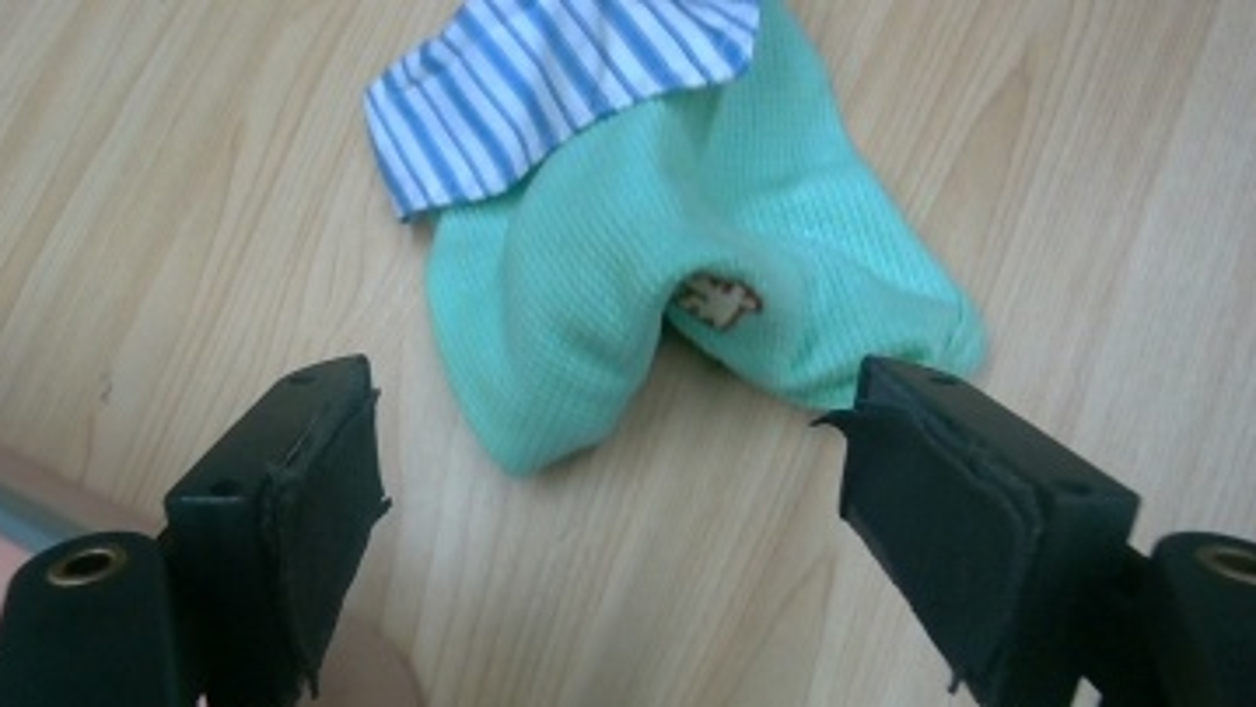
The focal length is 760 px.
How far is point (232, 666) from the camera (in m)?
0.077
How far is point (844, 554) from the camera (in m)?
0.188
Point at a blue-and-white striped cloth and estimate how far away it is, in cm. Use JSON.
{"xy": [537, 64], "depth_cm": 20.9}
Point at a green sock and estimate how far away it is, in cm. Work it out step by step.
Location: (704, 218)
Opposite edges: (474, 430), (875, 181)
Size in the image = sqrt((875 - 474)^2 + (430 - 181)^2) = 472 px
Actual size: about 12.3 cm
Distance = focal length * actual size / size in the image = 760 * 12.3 / 472 = 19.8 cm
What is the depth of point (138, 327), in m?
0.254
